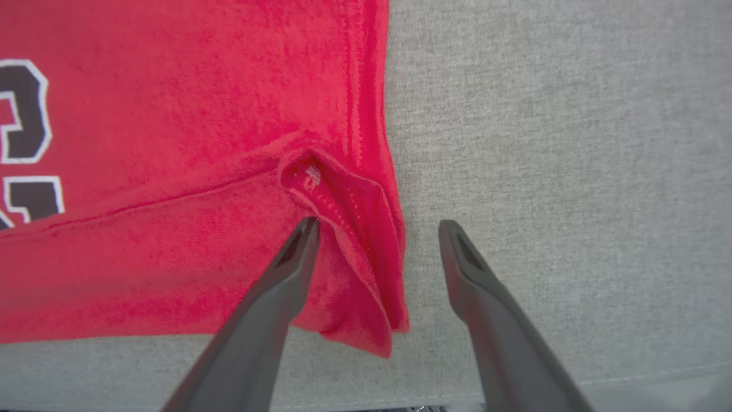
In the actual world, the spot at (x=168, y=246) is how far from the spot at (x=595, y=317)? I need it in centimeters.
About 17.4 centimeters.

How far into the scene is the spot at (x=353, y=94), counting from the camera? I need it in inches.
I'd say 4.5 inches.

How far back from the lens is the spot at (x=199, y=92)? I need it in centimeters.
About 11.5 centimeters from the camera.

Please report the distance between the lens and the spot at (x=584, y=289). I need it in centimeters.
The spot at (x=584, y=289) sits about 12.0 centimeters away.

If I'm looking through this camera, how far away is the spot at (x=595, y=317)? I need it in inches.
Roughly 4.8 inches from the viewpoint.

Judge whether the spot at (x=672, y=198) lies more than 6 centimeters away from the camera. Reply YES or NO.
YES

